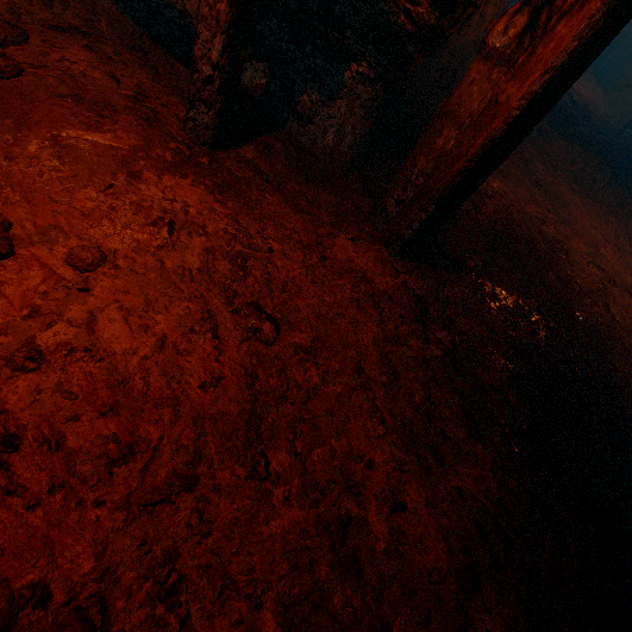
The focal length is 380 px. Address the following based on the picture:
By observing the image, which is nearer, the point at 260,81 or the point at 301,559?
the point at 301,559

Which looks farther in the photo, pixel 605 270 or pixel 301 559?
pixel 605 270

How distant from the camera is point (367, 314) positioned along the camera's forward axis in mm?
2575

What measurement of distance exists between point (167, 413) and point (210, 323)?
522 millimetres

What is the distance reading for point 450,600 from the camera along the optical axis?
1.65m

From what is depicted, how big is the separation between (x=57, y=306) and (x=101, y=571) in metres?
1.11

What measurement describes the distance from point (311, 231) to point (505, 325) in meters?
1.90

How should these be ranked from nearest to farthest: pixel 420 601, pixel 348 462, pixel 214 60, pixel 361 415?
pixel 420 601
pixel 348 462
pixel 361 415
pixel 214 60

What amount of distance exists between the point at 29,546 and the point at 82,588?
0.79 ft

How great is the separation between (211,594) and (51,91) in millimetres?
2792

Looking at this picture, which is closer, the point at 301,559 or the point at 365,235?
the point at 301,559

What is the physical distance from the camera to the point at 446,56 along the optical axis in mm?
4474

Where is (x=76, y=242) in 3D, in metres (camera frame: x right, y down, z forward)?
(-1.17, -0.36, 1.97)

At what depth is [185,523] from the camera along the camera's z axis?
63.8 inches

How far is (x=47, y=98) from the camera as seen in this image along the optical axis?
231cm

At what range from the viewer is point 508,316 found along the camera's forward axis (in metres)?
3.34

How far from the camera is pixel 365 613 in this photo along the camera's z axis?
1.60 metres

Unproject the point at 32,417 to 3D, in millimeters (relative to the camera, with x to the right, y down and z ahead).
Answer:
(-1123, 406, 1589)

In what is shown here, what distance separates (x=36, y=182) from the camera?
6.62 feet

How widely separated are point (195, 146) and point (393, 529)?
265 centimetres

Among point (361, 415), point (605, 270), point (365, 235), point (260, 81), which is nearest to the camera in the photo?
point (361, 415)

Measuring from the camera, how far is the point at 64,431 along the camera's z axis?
1614 mm

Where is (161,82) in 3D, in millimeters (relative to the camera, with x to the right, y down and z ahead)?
(-1129, -1719, 2969)
